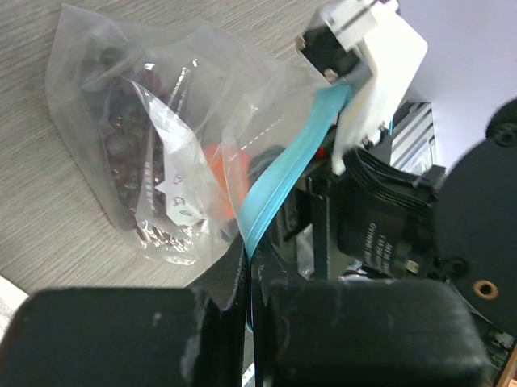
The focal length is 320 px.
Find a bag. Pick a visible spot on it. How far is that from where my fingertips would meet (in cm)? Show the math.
Where the fingertips would meet: at (252, 234), depth ~ 14.9 cm
Bag: at (153, 88), depth ~ 27.8 cm
Forward = object depth - fingertip depth = 27.8 - 14.9 = 12.9 cm
Right of the fingertips ~ -8.9 cm
Down from the fingertips ~ -11.3 cm
Total distance = sqrt(forward**2 + right**2 + down**2) = sqrt(12.9**2 + (-8.9)**2 + (-11.3)**2) = 19.3 cm
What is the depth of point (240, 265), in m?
0.097
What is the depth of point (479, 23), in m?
0.455
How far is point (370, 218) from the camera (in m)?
0.157
